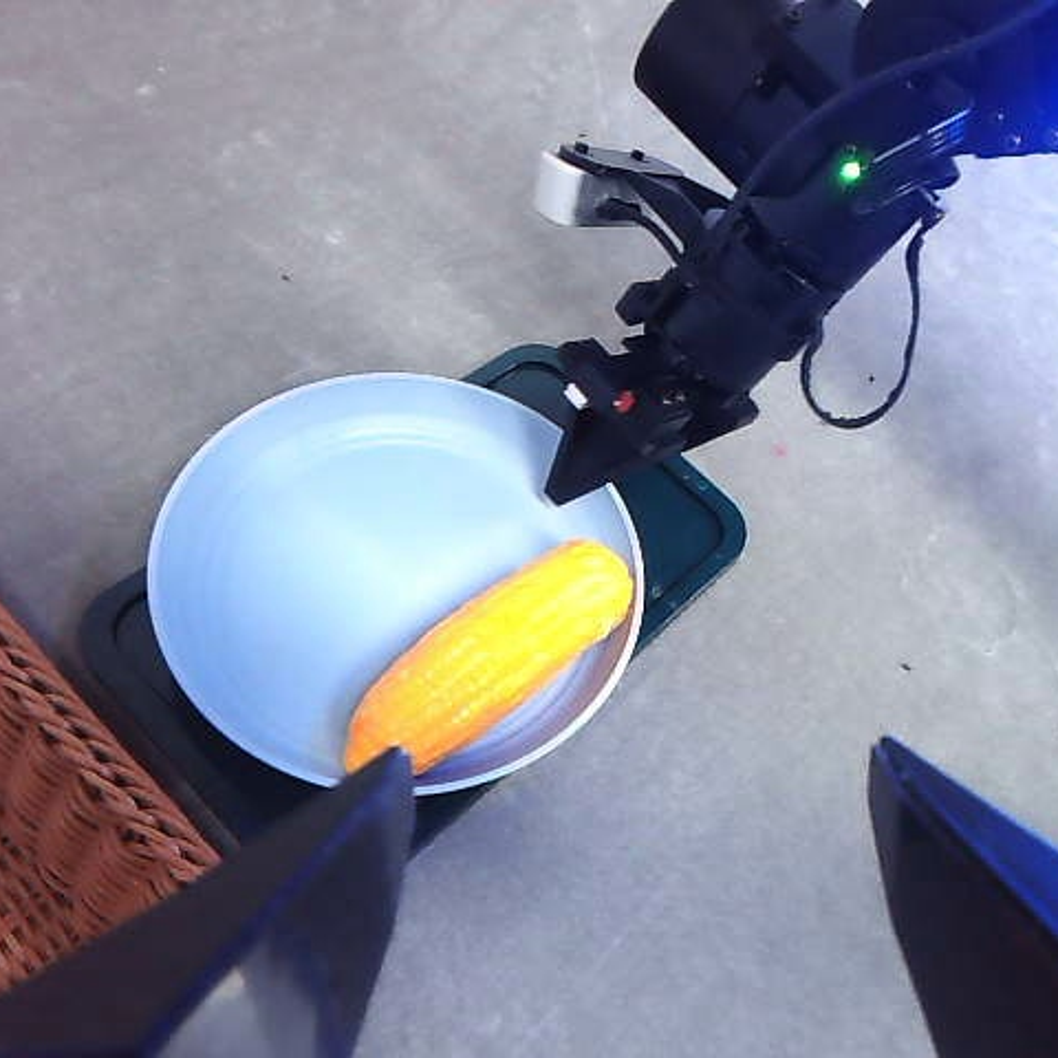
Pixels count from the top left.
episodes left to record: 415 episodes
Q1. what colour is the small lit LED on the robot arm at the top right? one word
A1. Green

Q2. What's the actual width across the corn located at (492,655)?
A2. 0.046 m

Q3. Range to the corn located at (492,655)?
A3. 0.397 m

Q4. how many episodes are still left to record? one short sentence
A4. There are 415 episodes left to record.

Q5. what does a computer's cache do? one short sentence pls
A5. A cache keeps frequently used data close at hand so it can be accessed faster.

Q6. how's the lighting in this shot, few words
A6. Bright, with a blue glow at top right

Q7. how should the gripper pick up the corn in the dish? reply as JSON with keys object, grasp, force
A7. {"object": "corn", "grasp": "pinch across the middle, perpendicular to its long axis", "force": "gentle to moderate"}

